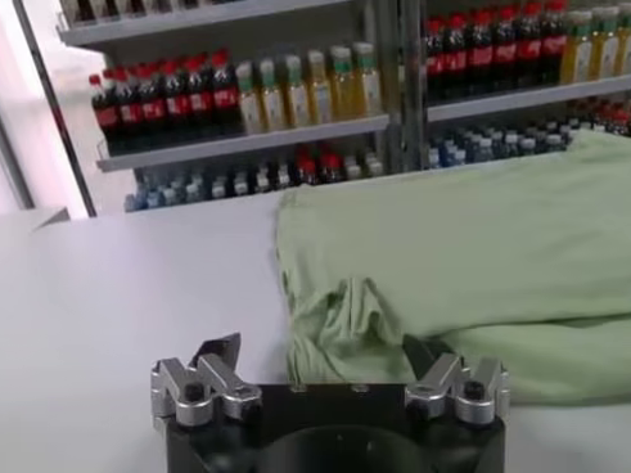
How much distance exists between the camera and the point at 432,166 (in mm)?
1332

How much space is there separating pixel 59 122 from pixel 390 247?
1.07 metres

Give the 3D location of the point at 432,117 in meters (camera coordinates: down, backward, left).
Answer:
(-0.351, -1.266, -0.345)

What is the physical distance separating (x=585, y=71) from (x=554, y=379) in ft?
4.42

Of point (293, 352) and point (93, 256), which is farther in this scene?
point (93, 256)

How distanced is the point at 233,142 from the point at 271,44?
0.43m

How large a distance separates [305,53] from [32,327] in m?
1.33

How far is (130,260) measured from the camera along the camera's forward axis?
400 mm

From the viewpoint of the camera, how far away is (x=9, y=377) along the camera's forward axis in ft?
0.87

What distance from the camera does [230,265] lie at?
369mm

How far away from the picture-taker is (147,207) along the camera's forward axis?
133.3 centimetres

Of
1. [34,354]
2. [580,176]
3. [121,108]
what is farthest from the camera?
[121,108]

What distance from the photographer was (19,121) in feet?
5.64

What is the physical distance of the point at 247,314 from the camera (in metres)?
0.30

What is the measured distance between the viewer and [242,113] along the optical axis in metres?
1.23

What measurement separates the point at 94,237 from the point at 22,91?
1663 millimetres

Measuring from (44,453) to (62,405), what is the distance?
33 millimetres

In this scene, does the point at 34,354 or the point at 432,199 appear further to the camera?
the point at 432,199

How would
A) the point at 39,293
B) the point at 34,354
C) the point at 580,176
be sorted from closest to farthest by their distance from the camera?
the point at 34,354 → the point at 39,293 → the point at 580,176

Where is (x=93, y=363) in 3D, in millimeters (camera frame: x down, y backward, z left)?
(83, -268, 146)

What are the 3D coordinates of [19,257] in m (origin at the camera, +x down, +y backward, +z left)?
(0.023, -0.435, 0.316)

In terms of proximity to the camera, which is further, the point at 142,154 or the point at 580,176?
the point at 142,154

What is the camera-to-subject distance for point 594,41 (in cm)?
123.4
